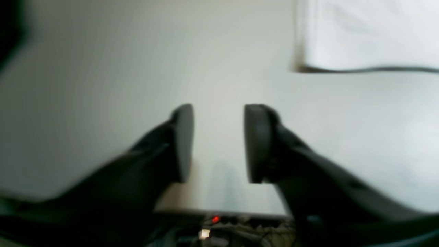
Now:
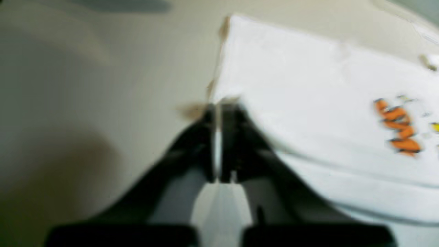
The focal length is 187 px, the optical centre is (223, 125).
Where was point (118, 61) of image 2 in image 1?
out of view
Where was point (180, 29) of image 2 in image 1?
out of view
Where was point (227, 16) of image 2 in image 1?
out of view
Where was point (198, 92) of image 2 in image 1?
out of view
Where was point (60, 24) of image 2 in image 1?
out of view
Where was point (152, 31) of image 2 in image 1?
out of view
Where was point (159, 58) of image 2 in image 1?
out of view
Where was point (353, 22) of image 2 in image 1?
out of view
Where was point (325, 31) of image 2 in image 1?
out of view
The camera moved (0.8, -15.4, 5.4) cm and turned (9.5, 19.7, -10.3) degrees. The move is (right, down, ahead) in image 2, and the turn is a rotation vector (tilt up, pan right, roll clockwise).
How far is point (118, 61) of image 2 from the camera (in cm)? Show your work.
Match in image 1: out of view, so can't triangulate
Depth by eye ~ 23.8 cm
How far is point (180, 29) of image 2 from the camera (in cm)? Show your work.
Match in image 1: out of view, so can't triangulate
Depth by eye ~ 28.3 cm
